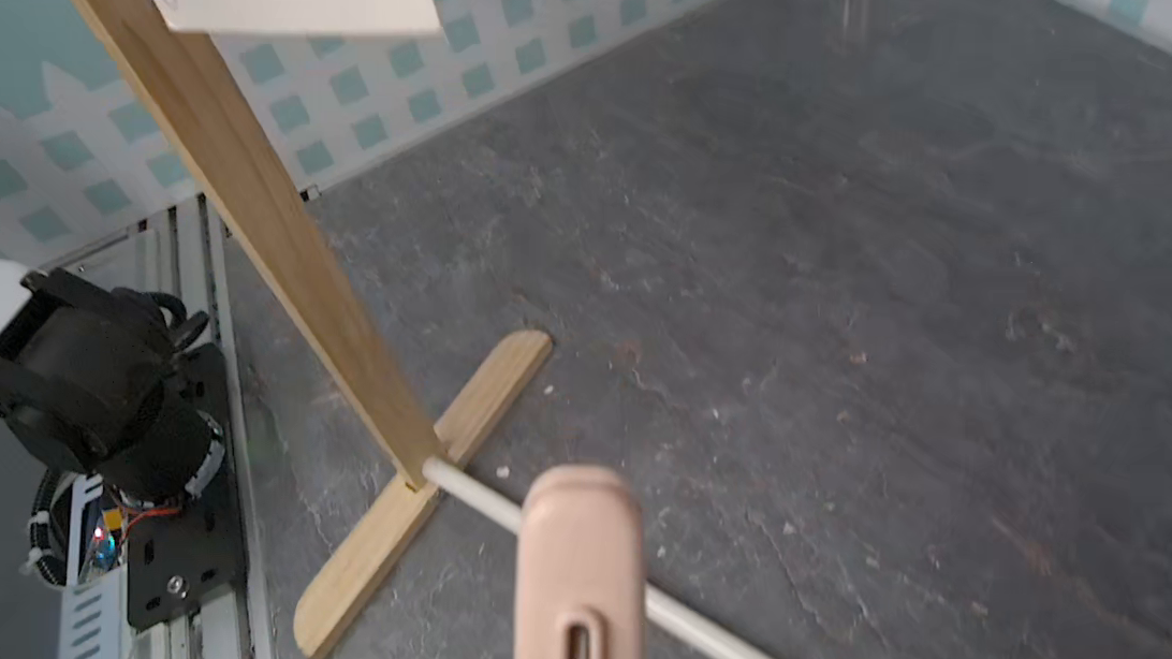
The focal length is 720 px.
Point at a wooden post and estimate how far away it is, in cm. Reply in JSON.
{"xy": [176, 73], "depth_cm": 22.9}
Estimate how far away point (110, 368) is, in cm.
38.7
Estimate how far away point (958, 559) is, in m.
0.35
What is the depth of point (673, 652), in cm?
35.5
